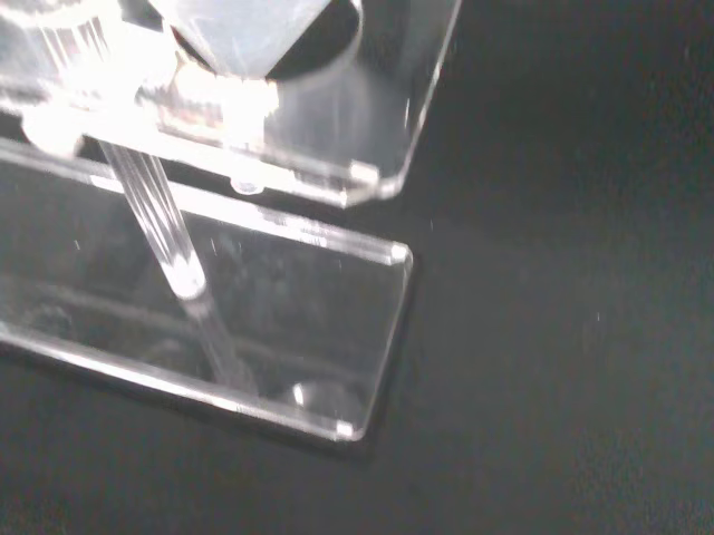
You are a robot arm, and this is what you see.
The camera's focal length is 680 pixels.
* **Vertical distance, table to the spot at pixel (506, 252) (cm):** 0.0
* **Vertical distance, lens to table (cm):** 29.9
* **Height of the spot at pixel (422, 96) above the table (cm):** 17.9
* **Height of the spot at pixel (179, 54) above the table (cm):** 17.9
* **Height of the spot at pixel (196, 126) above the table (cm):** 17.7
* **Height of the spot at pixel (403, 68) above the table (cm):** 18.0
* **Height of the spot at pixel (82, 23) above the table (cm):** 17.9
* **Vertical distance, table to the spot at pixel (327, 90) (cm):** 18.0
